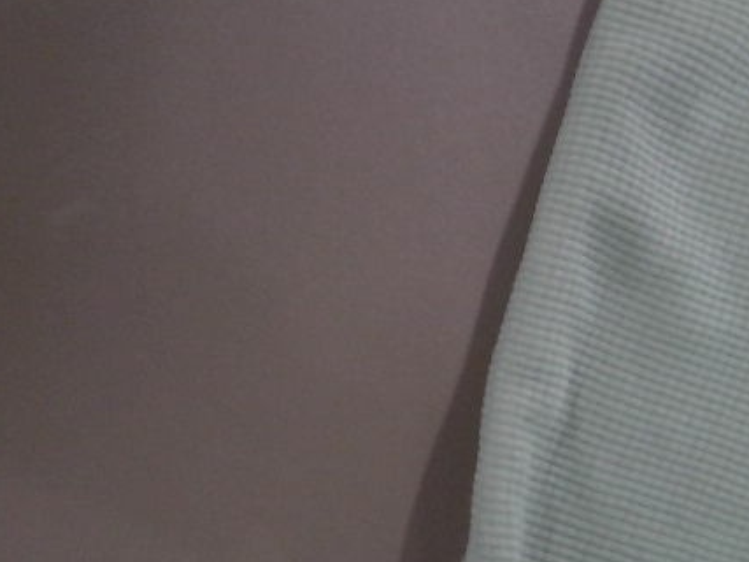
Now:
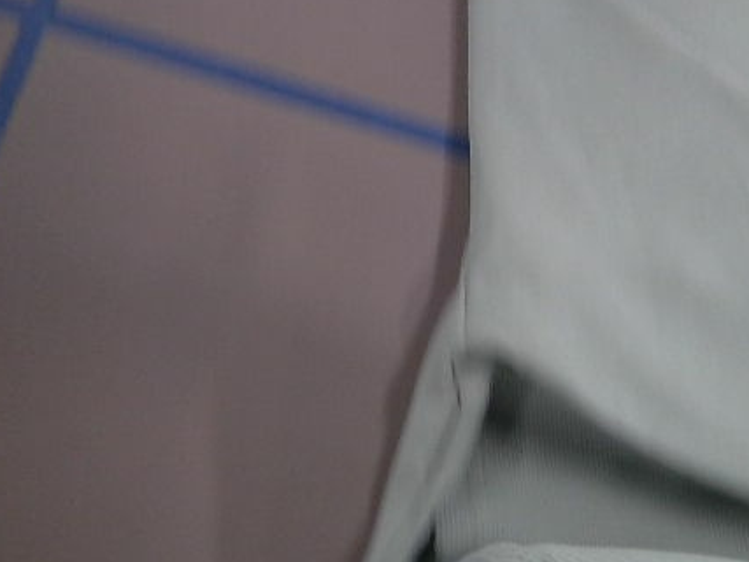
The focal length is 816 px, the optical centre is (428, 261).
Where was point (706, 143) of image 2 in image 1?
out of view
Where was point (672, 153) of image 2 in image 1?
out of view
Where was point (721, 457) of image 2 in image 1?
out of view
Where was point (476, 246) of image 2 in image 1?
out of view
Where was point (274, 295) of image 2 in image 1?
out of view
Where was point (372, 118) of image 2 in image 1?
out of view
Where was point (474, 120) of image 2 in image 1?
out of view
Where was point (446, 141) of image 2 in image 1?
out of view
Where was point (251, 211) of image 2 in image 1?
out of view
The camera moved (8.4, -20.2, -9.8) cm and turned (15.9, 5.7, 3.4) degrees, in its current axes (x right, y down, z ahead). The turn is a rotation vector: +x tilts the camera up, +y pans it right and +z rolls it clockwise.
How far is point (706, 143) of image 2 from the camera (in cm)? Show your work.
In image 1: out of view, so can't triangulate
Depth: about 36.6 cm
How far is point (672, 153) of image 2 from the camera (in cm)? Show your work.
In image 1: out of view, so can't triangulate
Depth: about 36.2 cm
